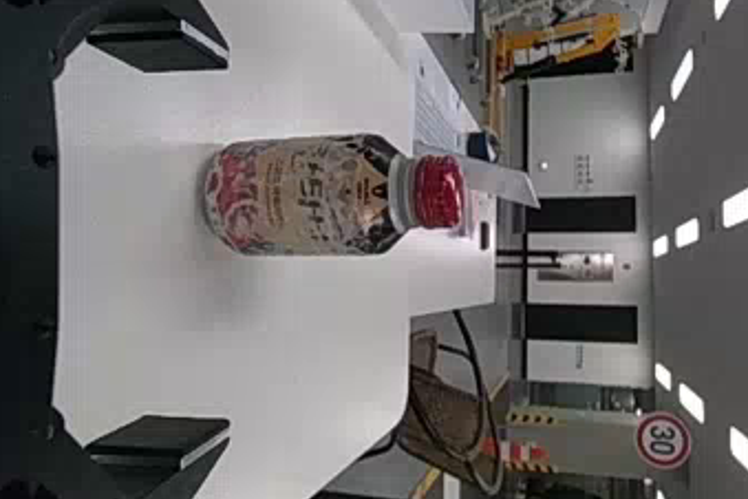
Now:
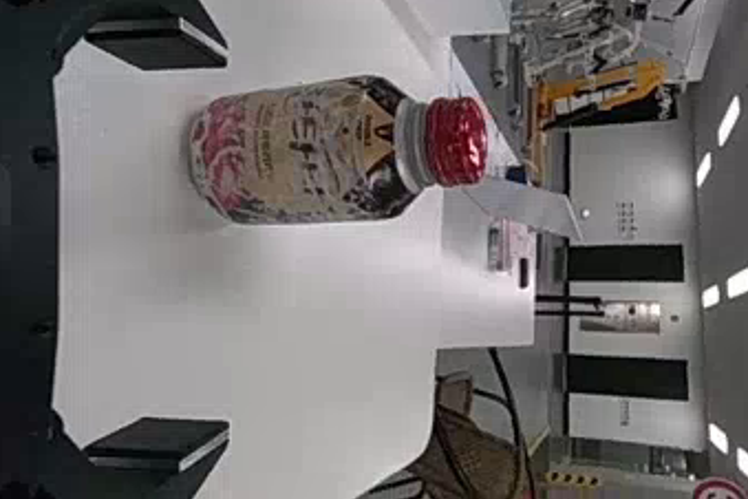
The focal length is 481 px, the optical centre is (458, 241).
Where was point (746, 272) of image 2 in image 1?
[693, 223]
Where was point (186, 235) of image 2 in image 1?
[206, 271]
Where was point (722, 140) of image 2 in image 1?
[676, 93]
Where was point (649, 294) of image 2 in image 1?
[603, 244]
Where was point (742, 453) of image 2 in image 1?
[683, 389]
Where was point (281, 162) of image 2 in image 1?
[291, 214]
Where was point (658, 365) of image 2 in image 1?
[610, 311]
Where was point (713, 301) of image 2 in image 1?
[663, 250]
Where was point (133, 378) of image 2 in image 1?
[176, 398]
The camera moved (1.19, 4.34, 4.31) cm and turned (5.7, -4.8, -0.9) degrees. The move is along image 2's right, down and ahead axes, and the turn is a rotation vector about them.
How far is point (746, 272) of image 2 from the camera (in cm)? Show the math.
In image 1: (693, 223)
Lens distortion: small
With the camera's turn undone = (693, 223) rotated by (-5.7, 4.8, 0.9) degrees = (746, 275)
Disparity in y = 275 - 272 = 3 px, too small to triangulate
Depth by eye ~ 591.1 cm
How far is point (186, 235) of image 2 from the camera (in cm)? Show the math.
In image 1: (206, 271)
Lens distortion: small
With the camera's turn undone = (206, 271) rotated by (-5.7, 4.8, 0.9) degrees = (252, 314)
Disparity in y = 314 - 235 = 79 px
Pixels from centre = 314 - 241 = 73 px
Depth = (focal length * move down - pixels from centre * move ahead) / disparity = (481 * 4.34 - 73 * 4.31) / 79 = (2087.54 - 314.63) / 79 = 1772.91 / 79 = 22.4 cm
